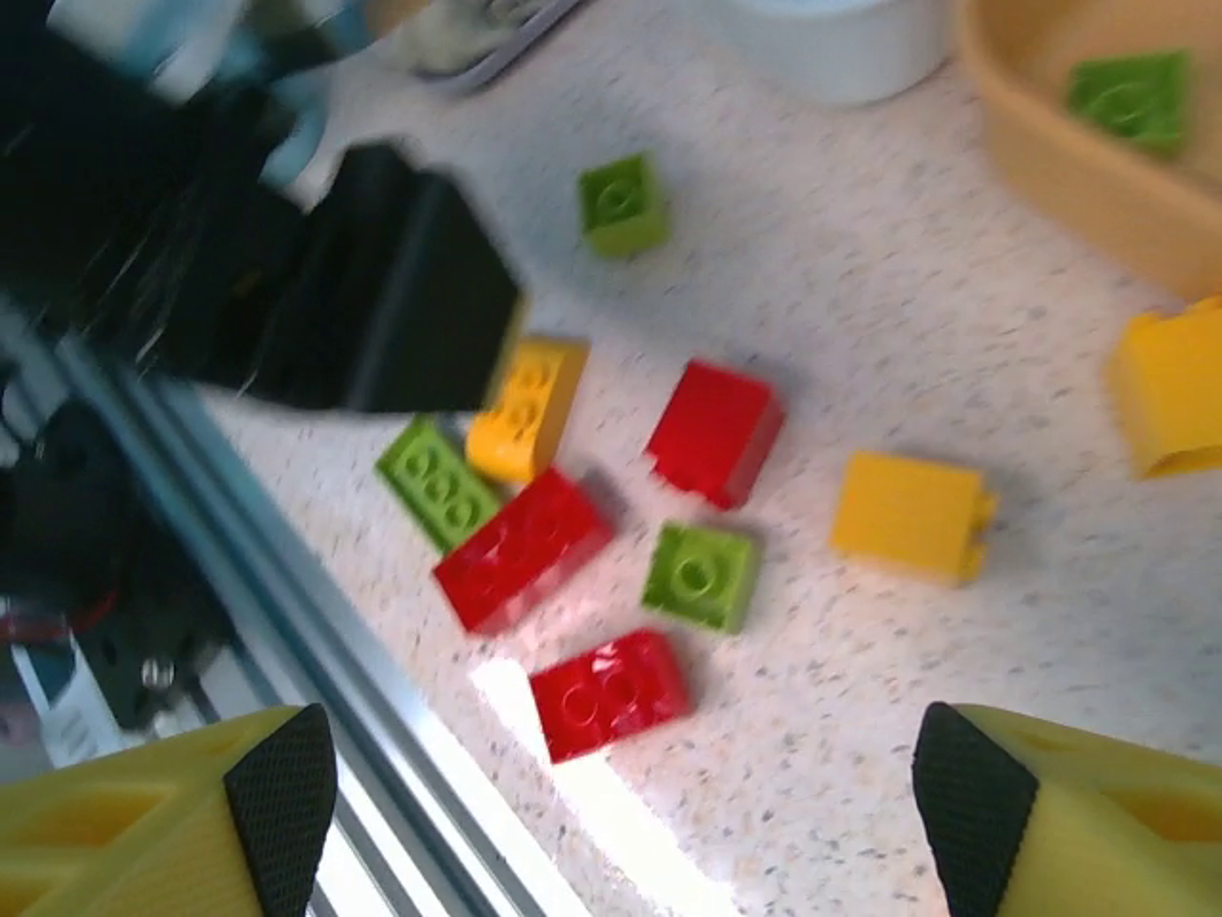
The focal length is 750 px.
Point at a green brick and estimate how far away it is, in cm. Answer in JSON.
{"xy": [701, 574], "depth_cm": 25.2}
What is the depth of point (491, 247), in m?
0.18
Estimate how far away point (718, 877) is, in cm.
24.1
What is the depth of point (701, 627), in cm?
24.3
